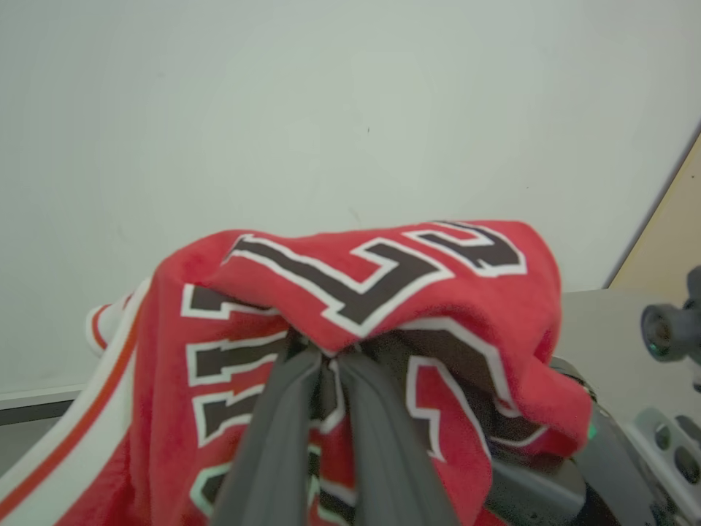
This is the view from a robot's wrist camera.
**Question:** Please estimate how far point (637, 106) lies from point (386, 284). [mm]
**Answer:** The real-world distance between point (637, 106) and point (386, 284) is approximately 1400 mm.

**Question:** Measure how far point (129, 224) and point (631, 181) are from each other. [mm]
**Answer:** A straight line from point (129, 224) to point (631, 181) would be 1552 mm long.

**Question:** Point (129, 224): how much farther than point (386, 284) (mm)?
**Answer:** Point (129, 224) is farther from the camera than point (386, 284) by 449 mm.

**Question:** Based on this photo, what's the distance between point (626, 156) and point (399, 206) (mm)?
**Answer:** The actual distance between point (626, 156) and point (399, 206) is close to 908 mm.

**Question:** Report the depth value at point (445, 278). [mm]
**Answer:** Point (445, 278) sits 83 mm from the camera.

